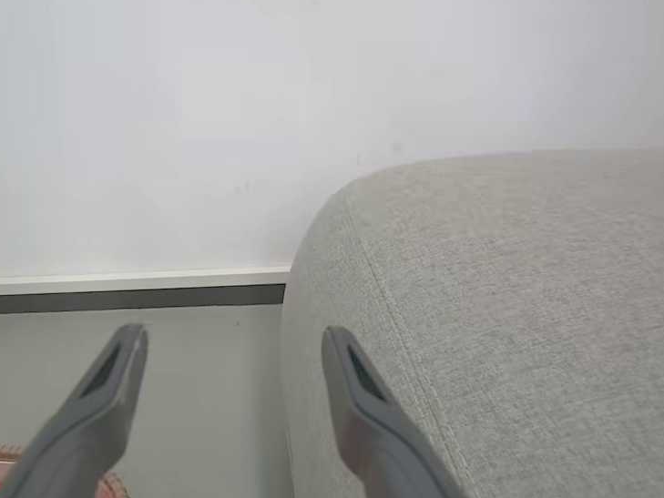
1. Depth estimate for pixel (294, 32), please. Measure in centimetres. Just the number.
53.2
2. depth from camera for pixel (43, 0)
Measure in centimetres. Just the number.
45.8
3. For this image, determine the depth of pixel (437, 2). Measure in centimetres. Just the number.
54.8
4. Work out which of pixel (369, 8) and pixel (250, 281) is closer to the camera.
pixel (369, 8)
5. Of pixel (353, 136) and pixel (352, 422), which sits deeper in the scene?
pixel (353, 136)
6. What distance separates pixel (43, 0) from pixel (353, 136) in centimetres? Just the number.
38.6
